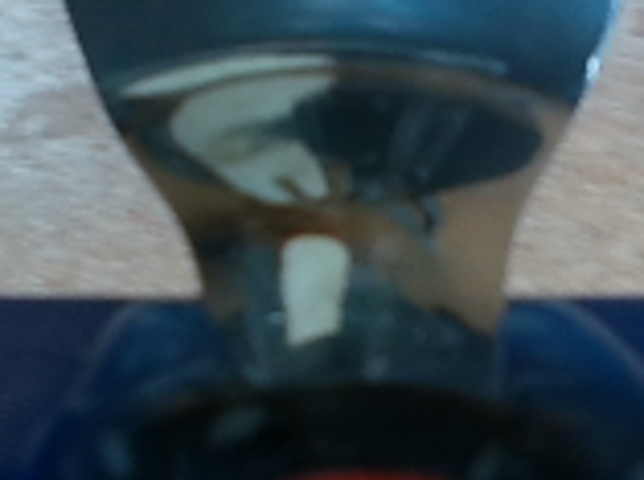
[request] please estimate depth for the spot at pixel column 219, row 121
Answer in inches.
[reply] 4.3
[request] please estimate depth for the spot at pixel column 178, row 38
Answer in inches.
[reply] 4.2
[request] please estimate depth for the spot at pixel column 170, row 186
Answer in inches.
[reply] 4.3
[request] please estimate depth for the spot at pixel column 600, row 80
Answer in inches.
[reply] 9.1
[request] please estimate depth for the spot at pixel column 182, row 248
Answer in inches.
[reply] 9.4
